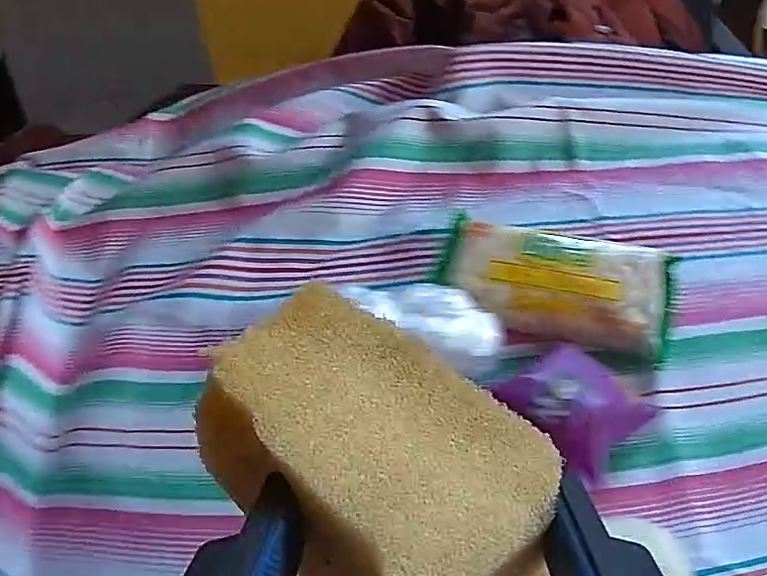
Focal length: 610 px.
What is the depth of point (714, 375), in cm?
24.3
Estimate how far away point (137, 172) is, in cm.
40.2
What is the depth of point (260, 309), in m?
0.286
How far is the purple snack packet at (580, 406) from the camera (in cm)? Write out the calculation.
Real span ≈ 4.3 cm
Edge pixels: (534, 363), (617, 442)
Span in the image = √((617 − 534)² + (442 − 363)²) = 115 px
Distance from the camera = focal length × real span / span in the image = 610 × 4.3 / 115 = 22.8 cm
